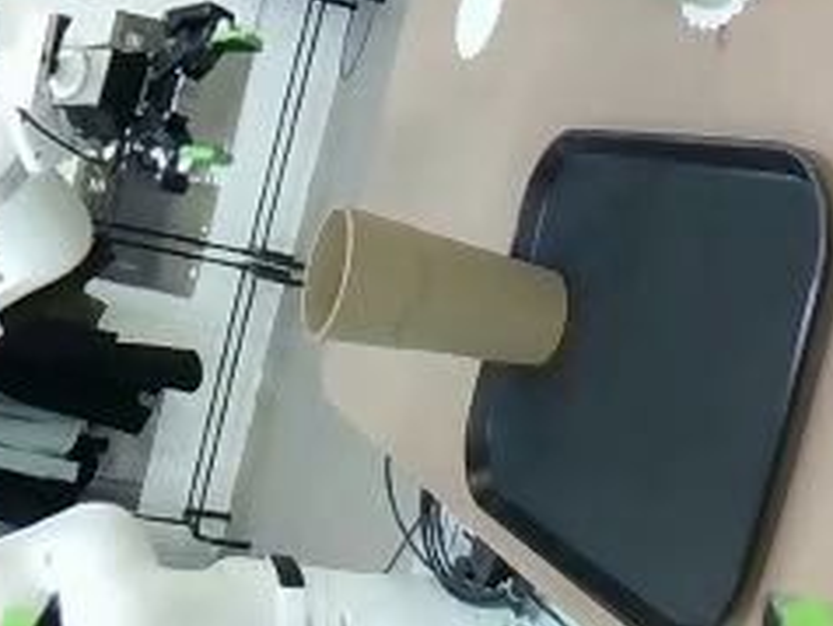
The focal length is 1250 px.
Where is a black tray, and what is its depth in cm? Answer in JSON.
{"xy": [631, 456], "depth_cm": 69.8}
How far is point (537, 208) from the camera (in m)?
0.871
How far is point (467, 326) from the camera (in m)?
0.784
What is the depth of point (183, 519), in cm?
478.4
